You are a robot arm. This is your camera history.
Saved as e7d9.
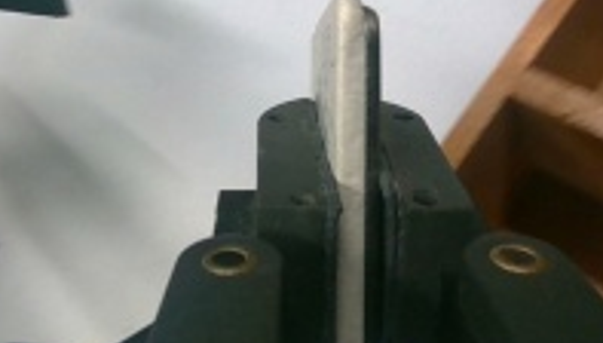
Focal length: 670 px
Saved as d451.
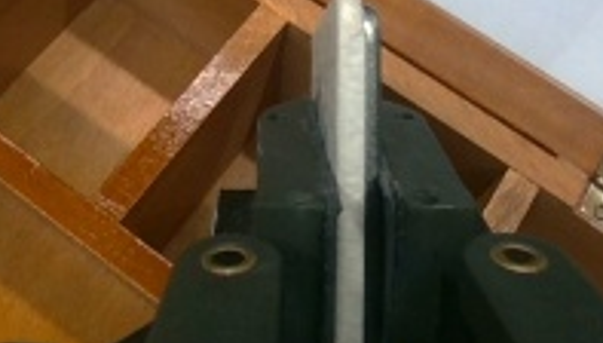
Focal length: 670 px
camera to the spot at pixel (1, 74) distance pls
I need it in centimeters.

17.7 cm

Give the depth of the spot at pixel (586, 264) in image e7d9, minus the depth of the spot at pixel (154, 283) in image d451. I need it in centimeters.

5.7 cm

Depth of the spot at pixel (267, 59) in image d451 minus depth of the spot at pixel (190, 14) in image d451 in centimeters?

-2.3 cm

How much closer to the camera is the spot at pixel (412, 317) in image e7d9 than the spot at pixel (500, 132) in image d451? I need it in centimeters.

6.2 cm

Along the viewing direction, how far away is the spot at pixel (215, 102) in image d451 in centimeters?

13.7 cm

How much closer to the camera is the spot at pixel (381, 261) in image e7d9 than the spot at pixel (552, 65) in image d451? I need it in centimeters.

11.8 cm

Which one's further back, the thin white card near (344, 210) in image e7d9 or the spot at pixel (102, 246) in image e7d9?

the spot at pixel (102, 246) in image e7d9

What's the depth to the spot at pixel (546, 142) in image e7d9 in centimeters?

16.8 cm

